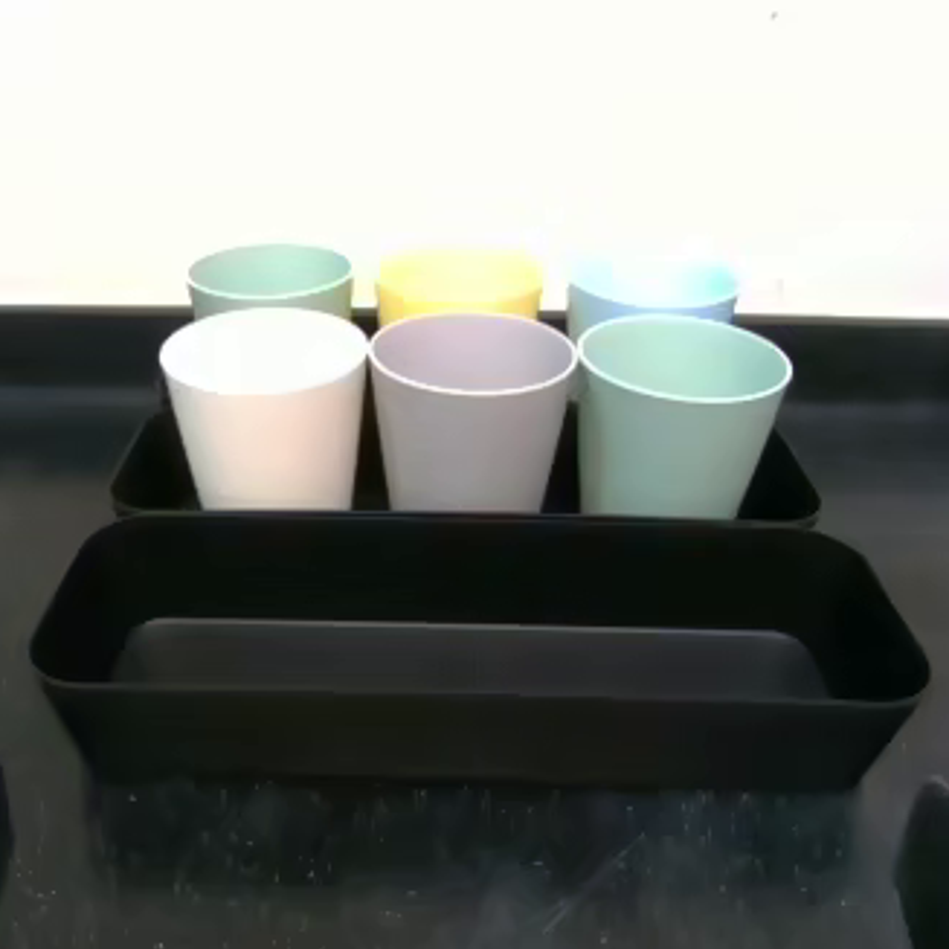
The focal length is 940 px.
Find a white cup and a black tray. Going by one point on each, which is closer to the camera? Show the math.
White cup: pixel (262, 364), depth ≈ 37.8 cm
Black tray: pixel (631, 654), depth ≈ 33.7 cm
Depths: 33.7 < 37.8
Closer to the camera: black tray
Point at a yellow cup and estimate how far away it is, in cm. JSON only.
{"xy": [430, 280], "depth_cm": 40.8}
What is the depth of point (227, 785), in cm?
28.7
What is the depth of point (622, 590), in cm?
34.0
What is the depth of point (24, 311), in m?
0.495
